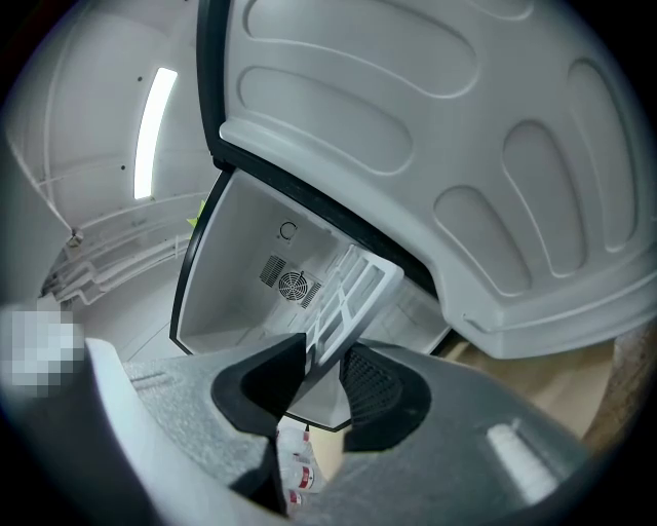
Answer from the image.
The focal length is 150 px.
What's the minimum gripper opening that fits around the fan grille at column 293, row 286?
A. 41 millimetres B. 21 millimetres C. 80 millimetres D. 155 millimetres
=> C
